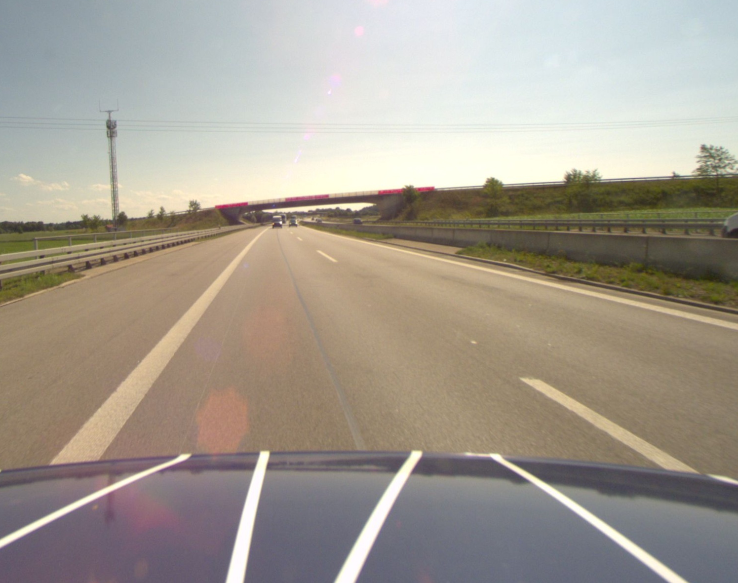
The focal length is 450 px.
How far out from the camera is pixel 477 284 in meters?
11.5

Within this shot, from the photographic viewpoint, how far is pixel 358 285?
11.2 metres

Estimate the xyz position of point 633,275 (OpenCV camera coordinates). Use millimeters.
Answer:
(5493, -449, 11340)

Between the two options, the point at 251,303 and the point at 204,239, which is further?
the point at 204,239

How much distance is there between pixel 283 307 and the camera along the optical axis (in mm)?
8551

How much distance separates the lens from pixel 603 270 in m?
12.4

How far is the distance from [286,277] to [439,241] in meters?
12.2

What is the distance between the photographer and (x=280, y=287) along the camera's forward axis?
10.9 metres

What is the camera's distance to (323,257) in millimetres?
18819

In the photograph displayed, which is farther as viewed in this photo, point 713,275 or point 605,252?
point 605,252

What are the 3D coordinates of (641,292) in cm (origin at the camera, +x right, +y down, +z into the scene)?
(509, -8, 1027)

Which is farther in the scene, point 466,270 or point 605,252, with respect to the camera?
point 466,270

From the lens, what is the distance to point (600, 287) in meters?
11.2

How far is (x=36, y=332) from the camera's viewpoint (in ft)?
20.3

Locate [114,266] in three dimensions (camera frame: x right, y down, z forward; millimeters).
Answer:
(-9291, -792, 14975)

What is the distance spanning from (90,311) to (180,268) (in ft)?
24.9

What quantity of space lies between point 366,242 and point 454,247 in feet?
26.7

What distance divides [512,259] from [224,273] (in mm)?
9007

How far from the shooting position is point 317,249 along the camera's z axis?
75.7ft

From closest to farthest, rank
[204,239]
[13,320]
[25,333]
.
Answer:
[25,333]
[13,320]
[204,239]

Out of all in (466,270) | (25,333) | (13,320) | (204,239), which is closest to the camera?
(25,333)

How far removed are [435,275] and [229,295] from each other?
600 centimetres

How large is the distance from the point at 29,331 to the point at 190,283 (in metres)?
5.44
